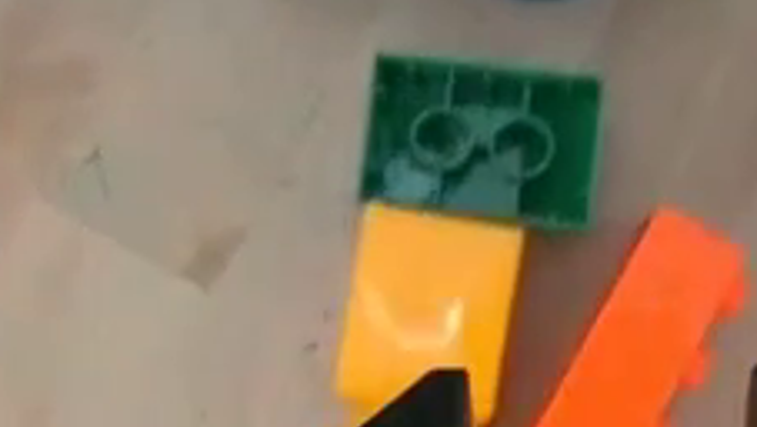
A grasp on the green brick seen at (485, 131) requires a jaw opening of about 31 mm.
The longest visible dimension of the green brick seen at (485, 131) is 47 mm.
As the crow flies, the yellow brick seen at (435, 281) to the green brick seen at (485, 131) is 34 mm.
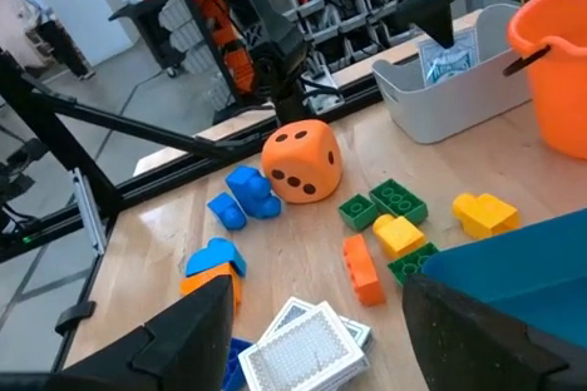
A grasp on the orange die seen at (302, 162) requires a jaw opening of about 103 mm.
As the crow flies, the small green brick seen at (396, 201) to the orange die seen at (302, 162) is 123 mm.
